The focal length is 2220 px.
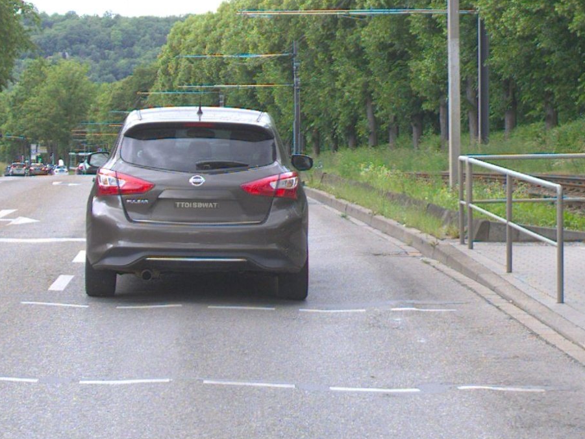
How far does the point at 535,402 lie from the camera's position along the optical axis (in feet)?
39.9

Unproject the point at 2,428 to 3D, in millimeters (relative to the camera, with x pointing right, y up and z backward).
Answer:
(-1392, -995, -10712)

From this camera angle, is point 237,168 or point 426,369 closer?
point 426,369

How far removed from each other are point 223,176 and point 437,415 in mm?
5355

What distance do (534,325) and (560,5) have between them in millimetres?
53754

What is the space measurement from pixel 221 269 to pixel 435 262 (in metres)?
5.87

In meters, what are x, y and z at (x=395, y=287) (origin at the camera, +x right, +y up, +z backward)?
(0.89, -0.58, -19.16)

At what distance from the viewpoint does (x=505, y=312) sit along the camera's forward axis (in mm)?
17125

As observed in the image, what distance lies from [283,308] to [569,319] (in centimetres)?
228

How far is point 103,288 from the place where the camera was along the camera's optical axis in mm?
17109

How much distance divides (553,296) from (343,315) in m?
2.00

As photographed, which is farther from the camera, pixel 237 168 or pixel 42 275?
pixel 42 275

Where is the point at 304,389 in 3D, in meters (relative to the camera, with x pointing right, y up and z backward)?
(0.07, -0.95, -12.48)

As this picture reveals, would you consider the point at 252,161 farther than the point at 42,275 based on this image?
No

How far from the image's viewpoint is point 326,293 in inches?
676

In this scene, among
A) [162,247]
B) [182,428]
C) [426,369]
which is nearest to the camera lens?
[182,428]

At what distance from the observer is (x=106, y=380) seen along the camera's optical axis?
1285 cm

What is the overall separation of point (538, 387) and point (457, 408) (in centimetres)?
120

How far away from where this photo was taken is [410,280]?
19459 millimetres

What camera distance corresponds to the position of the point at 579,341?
1527 centimetres

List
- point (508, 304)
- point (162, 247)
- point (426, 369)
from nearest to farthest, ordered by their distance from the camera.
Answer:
point (426, 369), point (162, 247), point (508, 304)

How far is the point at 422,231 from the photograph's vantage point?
83.9 ft

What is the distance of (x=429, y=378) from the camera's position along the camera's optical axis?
13.2m
